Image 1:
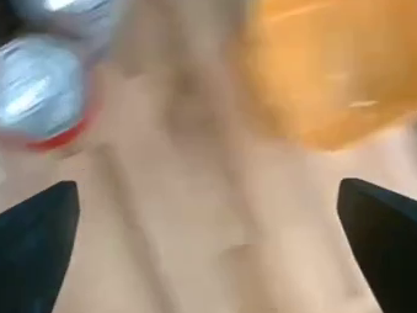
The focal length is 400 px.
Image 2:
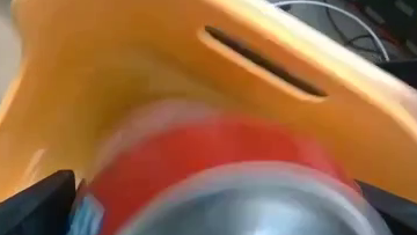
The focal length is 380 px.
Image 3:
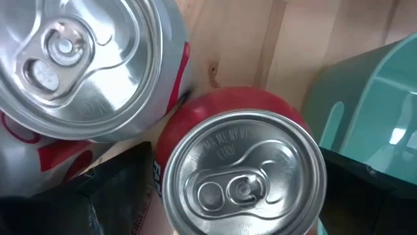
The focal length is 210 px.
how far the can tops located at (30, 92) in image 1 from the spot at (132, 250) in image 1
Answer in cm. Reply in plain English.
Close to 18.1 centimetres.

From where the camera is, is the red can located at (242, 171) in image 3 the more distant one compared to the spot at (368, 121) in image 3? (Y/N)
N

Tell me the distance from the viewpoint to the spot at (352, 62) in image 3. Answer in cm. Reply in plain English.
About 14.6 centimetres from the camera.

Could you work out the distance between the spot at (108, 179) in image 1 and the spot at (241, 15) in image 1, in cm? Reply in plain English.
I'd say 19.3 centimetres.

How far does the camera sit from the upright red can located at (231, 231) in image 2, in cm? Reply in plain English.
It's roughly 5.9 centimetres from the lens.

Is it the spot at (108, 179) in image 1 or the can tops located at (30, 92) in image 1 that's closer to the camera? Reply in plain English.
The closer one is the can tops located at (30, 92) in image 1.

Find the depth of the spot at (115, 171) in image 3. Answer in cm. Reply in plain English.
I'd say 7.3 centimetres.

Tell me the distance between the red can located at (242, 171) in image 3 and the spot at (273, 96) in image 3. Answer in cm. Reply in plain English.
That's roughly 3.0 centimetres.

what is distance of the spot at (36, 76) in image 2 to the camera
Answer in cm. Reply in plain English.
12.0 centimetres or so.

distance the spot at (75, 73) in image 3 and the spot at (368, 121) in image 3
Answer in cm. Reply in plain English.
That's roughly 22.8 centimetres.

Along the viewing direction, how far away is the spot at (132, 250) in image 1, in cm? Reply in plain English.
It's roughly 33.7 centimetres from the lens.

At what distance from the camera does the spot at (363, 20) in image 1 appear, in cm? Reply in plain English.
It's 41.1 centimetres away.

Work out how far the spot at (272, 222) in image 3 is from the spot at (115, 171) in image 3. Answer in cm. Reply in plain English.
5.7 centimetres or so.

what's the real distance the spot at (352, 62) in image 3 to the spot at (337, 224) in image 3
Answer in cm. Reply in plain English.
My estimate is 11.6 centimetres.

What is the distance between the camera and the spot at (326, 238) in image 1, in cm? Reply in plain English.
It's roughly 40.0 centimetres from the lens.

